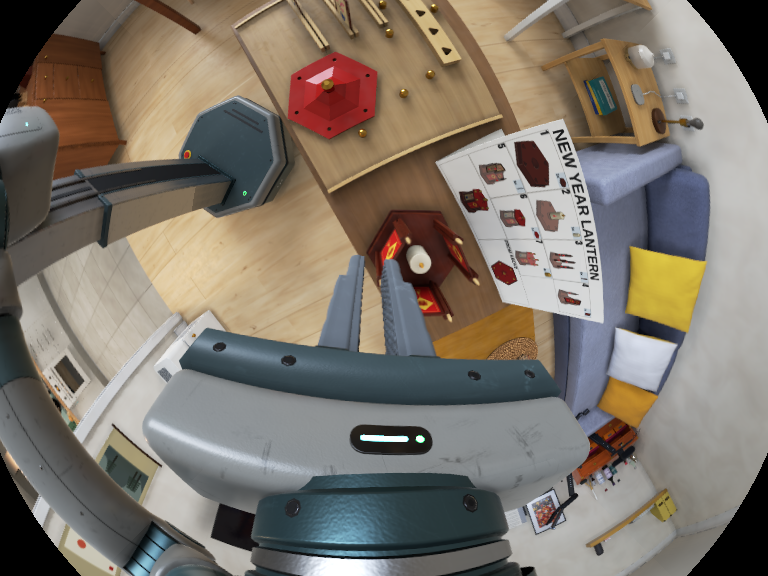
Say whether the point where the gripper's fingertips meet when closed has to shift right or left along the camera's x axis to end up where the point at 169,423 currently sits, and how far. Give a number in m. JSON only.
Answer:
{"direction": "left", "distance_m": 0.041}

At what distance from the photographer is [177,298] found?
141.3 centimetres

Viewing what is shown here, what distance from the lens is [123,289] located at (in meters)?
1.340

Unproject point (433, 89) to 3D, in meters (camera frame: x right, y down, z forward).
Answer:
(0.107, -0.430, 0.420)

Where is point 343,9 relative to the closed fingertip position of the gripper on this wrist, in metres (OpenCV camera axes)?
(-0.069, -0.523, 0.057)

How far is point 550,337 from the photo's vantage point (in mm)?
1736

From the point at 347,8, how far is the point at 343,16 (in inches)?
3.14

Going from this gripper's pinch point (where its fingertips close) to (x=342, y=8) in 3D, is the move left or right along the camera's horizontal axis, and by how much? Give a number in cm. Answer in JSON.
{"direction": "left", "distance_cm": 7.1}

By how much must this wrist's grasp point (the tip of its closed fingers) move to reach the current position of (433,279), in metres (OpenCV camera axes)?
(0.127, -0.006, 0.383)

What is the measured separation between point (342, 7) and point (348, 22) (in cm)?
4.5

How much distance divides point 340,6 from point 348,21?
41 millimetres

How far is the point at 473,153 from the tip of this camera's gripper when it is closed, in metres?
0.359

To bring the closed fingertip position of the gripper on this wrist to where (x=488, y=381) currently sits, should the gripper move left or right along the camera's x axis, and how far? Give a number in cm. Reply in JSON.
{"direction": "right", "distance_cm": 4.3}

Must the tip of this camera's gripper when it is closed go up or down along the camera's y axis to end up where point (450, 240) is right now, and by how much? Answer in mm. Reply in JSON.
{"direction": "up", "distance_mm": 68}

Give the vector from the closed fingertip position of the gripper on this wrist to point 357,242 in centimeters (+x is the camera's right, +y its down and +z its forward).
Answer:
(-5.2, -9.1, 36.7)

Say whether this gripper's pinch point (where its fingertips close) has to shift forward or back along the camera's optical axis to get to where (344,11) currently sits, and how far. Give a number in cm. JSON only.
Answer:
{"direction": "forward", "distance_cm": 6.2}

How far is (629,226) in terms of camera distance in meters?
0.908

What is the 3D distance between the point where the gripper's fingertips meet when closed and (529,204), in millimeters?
360

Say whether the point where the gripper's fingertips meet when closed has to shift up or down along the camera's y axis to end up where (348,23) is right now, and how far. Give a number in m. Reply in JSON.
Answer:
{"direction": "up", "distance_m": 0.531}

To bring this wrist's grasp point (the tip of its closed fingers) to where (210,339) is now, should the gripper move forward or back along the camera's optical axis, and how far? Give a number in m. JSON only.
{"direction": "back", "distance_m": 0.139}
